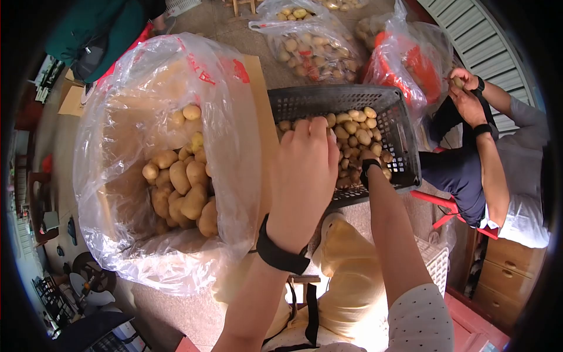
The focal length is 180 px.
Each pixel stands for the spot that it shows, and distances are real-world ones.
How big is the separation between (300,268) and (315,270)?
2.150 feet

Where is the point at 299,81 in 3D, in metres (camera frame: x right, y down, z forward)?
(0.087, -0.463, 0.711)

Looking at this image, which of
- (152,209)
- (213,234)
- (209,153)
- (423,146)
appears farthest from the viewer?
(423,146)

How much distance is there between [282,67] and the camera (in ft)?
2.29

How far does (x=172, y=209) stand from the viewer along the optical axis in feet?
1.14

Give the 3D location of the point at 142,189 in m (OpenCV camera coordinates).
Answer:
(-0.373, 0.010, 0.388)

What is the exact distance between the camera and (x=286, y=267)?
17.0 centimetres

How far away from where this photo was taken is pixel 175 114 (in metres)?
0.42

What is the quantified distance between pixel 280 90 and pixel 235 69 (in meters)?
0.19

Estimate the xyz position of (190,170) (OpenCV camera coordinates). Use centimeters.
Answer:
(-19.5, -3.3, 35.6)

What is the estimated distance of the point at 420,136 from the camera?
2.391ft

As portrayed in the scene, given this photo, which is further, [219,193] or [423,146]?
[423,146]

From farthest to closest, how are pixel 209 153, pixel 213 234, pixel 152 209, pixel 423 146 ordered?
pixel 423 146, pixel 152 209, pixel 213 234, pixel 209 153

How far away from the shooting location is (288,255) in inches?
6.87

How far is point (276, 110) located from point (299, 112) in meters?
0.09

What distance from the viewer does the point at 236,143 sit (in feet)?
0.87

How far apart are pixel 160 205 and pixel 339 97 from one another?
1.953ft

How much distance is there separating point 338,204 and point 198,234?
35.9 cm

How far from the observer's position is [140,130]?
13.99 inches

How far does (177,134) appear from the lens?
17.19 inches

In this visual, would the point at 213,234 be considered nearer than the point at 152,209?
Yes

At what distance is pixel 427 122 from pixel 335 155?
2.883 ft
